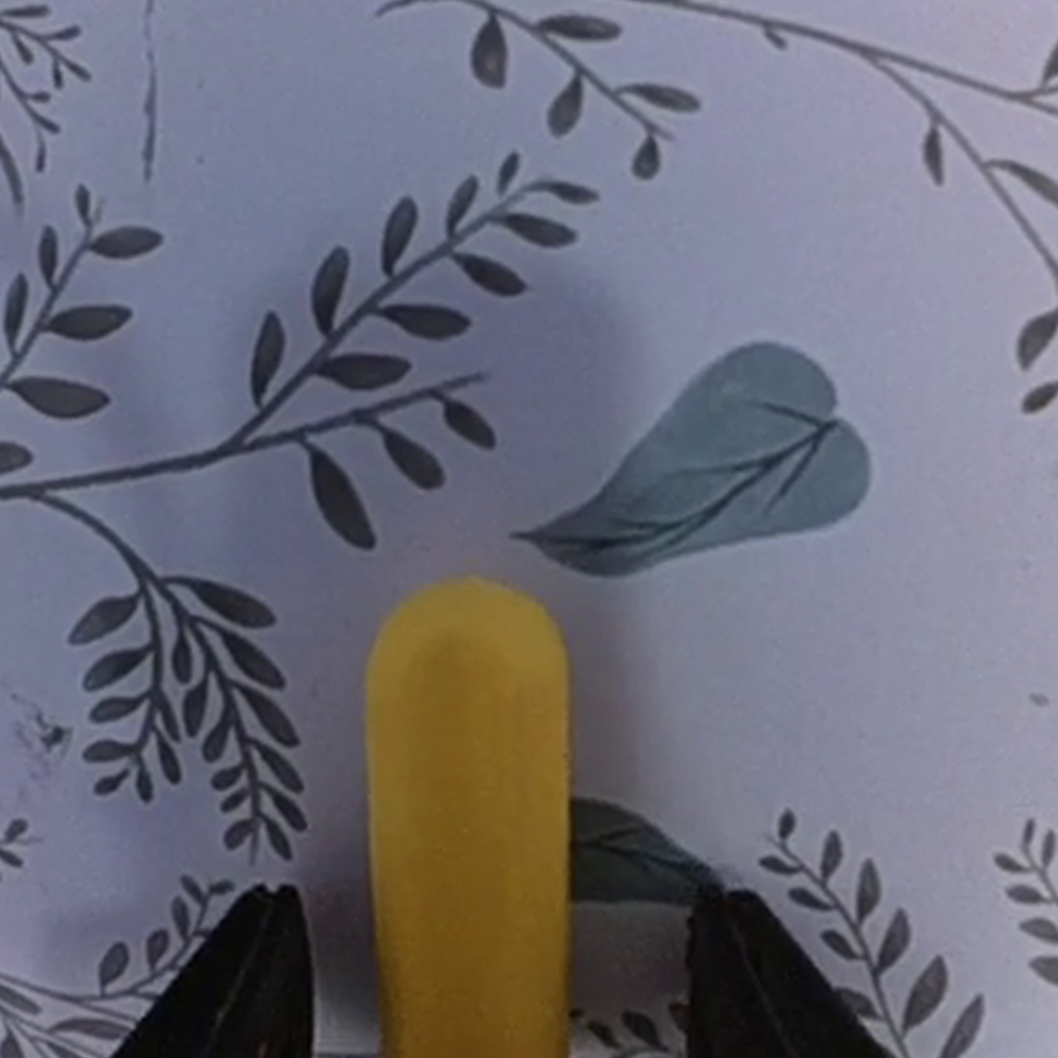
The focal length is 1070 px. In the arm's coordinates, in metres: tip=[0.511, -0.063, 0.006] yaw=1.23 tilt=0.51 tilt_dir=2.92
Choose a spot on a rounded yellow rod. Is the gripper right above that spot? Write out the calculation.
Rounded yellow rod: pixel (466, 733)
Spot straight below the gripper: (499, 940)
Gap right in the image ≈ -0.002 m
Gap up in the image ≈ 0.024 m
Image right, in the arm's axes = (cos(yaw), sin(yaw)) = (cos(1.23), sin(1.23)) = (0.334, 0.942)
Image up, in the arm's axes = (-sin(yaw), cos(yaw)) = (-0.942, 0.334)
Move = gap right * image right + gap up * image up = -0.002 * (0.334, 0.942) + 0.024 * (-0.942, 0.334) = (-0.023, 0.006) m
New position = tip + move = (0.511, -0.063) + (-0.023, 0.006) = (0.488, -0.057) m
Length of the move = sqrt((-0.023)^2 + 0.006^2) = 0.024 m
Lined up (within 0.02 m)? 0.024 >= 0.02, so no
